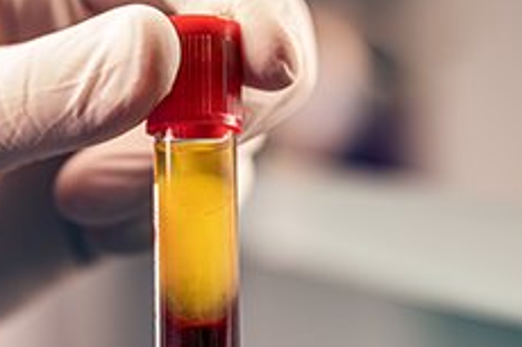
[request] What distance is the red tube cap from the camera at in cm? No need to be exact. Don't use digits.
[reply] eighteen centimetres
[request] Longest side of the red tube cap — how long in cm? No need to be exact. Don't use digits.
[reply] two centimetres
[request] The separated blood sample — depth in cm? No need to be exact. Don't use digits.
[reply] eighteen centimetres
